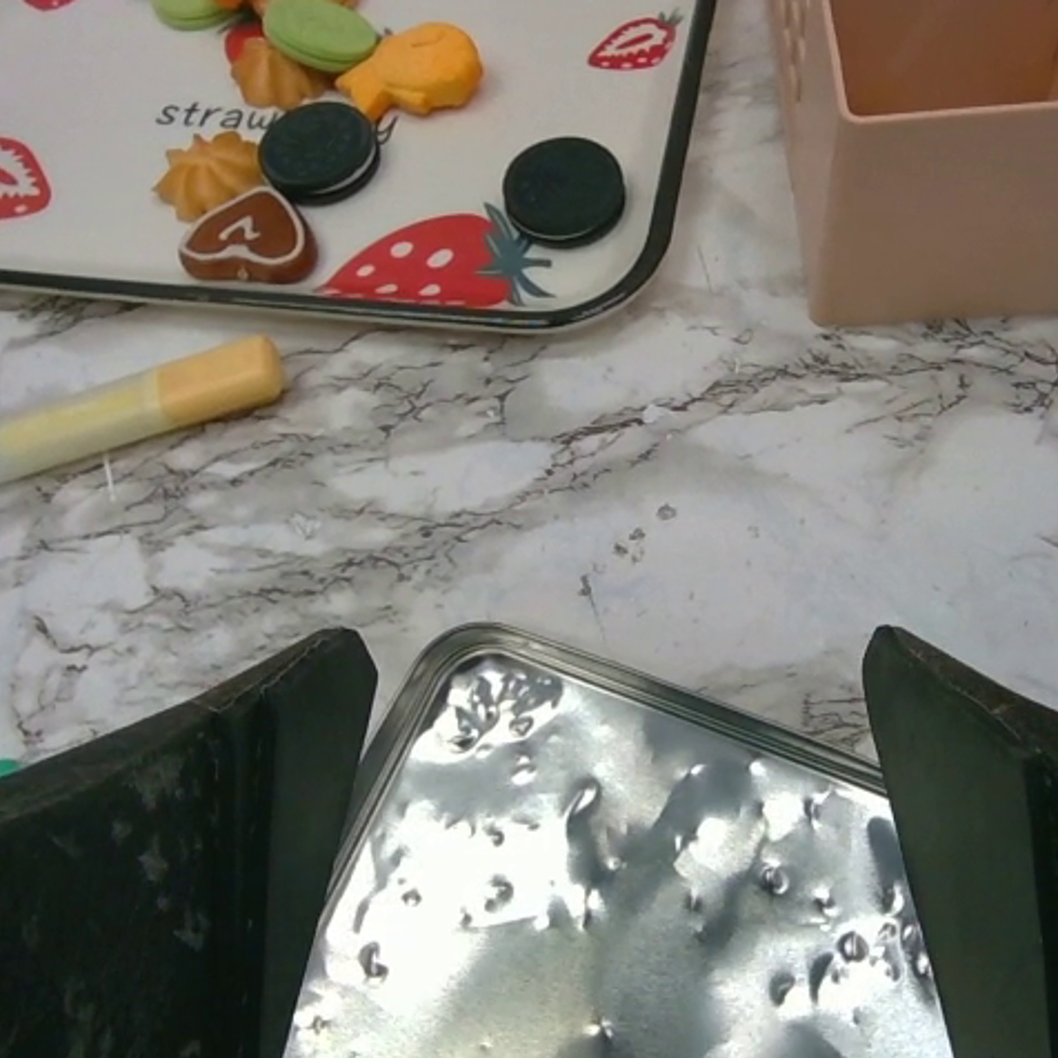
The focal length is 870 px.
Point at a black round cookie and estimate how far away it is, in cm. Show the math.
Position in the image: (563, 190)
Endpoints: (503, 192), (625, 192)
Span in the image = 625 − 503 = 122 px
Physical span ≈ 4.6 cm
Distance = focal length × physical span / span in the image = 870 × 4.6 / 122 = 32.8 cm
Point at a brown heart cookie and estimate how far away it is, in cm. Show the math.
Position in the image: (252, 238)
Endpoints: (193, 230), (313, 238)
Span in the image = √((313 − 193)² + (238 − 230)²) = 120 px
Physical span ≈ 4.6 cm
Distance = focal length × physical span / span in the image = 870 × 4.6 / 120 = 33.3 cm
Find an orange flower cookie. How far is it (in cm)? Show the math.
Position in the image: (207, 172)
Endpoints: (160, 196), (254, 145)
Span in the image = √((254 − 160)² + (196 − 145)²) = 107 px
Physical span ≈ 4.2 cm
Distance = focal length × physical span / span in the image = 870 × 4.2 / 107 = 34.1 cm
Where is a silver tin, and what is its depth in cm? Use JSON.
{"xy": [603, 867], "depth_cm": 23.7}
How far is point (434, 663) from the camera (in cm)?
26.3
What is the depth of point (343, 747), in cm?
13.7
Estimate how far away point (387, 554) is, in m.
0.283
